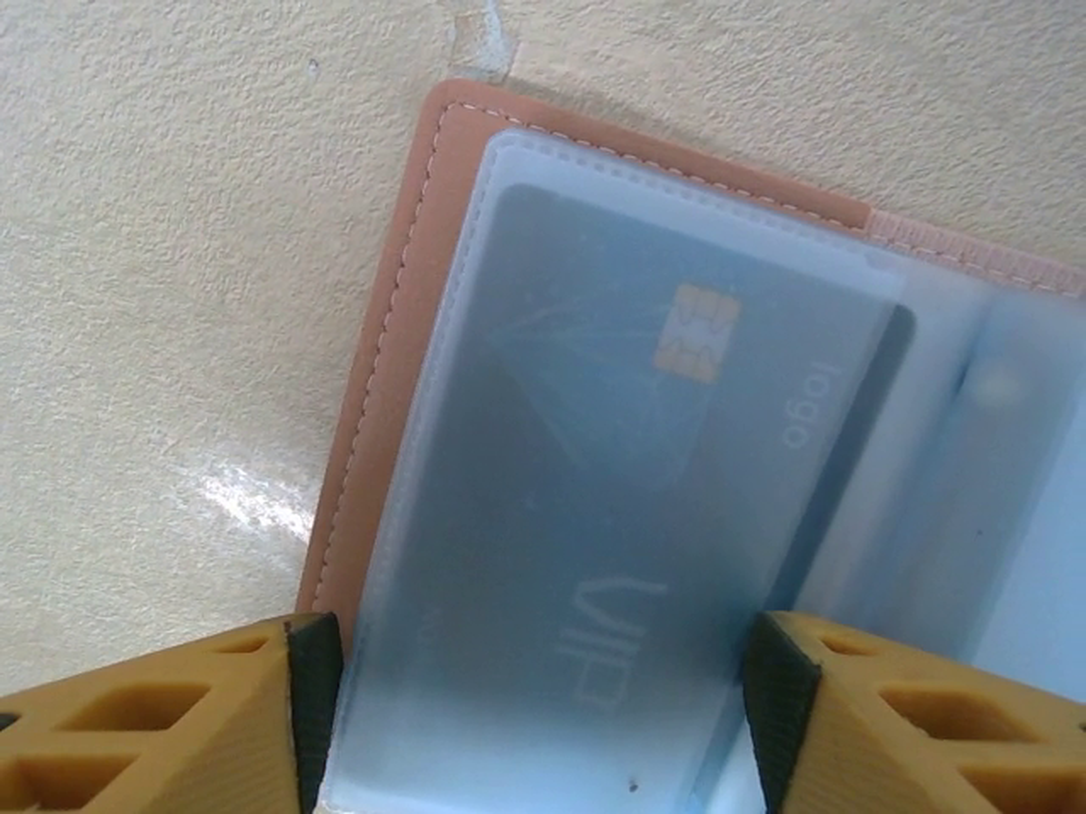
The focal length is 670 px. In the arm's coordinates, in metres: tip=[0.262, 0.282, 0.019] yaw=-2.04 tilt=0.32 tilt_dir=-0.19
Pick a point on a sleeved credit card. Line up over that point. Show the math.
Sleeved credit card: pixel (645, 509)
Spot straight below the gripper: (544, 643)
Gap right in the picture ≈ 0.013 m
Gap up in the picture ≈ 0.020 m
Picture right, in the arm's axes = (cos(yaw), sin(yaw)) = (cos(-2.04), sin(-2.04)) = (-0.452, -0.892)
Picture up, in the arm's axes = (-sin(yaw), cos(yaw)) = (0.892, -0.452)
Move = gap right * picture right + gap up * picture up = 0.013 * (-0.452, -0.892) + 0.020 * (0.892, -0.452) = (0.012, -0.021) m
Target = tip + move = (0.262, 0.282) + (0.012, -0.021) = (0.274, 0.261) m
Length of the move = sqrt(0.012^2 + (-0.021)^2) = 0.024 m
Already lined up (within 0.02 m)? 0.024 >= 0.02, so no
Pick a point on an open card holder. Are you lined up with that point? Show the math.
Open card holder: pixel (367, 390)
Spot straight below the gripper: (544, 643)
Gap right in the picture ≈ -0.025 m
Gap up in the picture ≈ 0.034 m
Picture right, in the arm's axes = (cos(yaw), sin(yaw)) = (cos(-2.04), sin(-2.04)) = (-0.452, -0.892)
Picture up, in the arm's axes = (-sin(yaw), cos(yaw)) = (0.892, -0.452)
Move = gap right * picture right + gap up * picture up = -0.025 * (-0.452, -0.892) + 0.034 * (0.892, -0.452) = (0.042, 0.007) m
Target = tip + move = (0.262, 0.282) + (0.042, 0.007) = (0.304, 0.289) m
Length of the move = sqrt(0.042^2 + 0.007^2) = 0.043 m
Lined up (within 0.02 m)? 0.043 >= 0.02, so no
